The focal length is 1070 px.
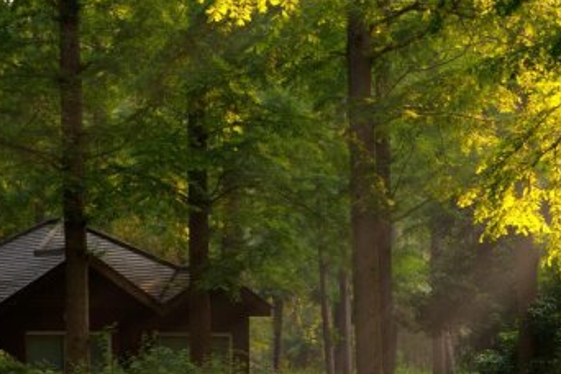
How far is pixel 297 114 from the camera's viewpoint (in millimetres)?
18655

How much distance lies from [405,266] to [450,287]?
4629 millimetres

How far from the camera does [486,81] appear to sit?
40.6 feet

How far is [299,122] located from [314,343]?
4880 cm

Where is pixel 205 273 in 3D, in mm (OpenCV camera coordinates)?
(-1434, 1657, 20738)

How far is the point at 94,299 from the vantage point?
27799 millimetres

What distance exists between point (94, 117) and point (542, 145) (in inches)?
535

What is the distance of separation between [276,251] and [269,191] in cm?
144

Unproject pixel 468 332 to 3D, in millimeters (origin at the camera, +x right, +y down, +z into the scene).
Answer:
(7842, 6061, 44605)

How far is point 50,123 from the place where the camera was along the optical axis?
18.4m

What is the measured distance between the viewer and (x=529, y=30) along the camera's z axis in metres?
13.9

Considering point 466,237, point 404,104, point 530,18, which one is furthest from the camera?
point 466,237

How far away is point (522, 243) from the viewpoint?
25703mm

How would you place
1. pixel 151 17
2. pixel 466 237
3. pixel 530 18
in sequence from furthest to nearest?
pixel 466 237 > pixel 151 17 > pixel 530 18

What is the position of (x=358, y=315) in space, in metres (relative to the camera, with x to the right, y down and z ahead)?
(1.13, 1.87, 15.57)

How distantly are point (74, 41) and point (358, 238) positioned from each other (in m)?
5.89

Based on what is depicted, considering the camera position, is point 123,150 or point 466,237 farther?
point 466,237

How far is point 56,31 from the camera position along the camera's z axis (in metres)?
18.6

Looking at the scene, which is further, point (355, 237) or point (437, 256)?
point (437, 256)

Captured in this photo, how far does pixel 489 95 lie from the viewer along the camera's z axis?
1513 centimetres

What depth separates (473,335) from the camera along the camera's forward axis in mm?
36735

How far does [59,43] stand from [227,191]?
4.68 meters

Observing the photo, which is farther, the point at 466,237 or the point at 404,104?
the point at 466,237
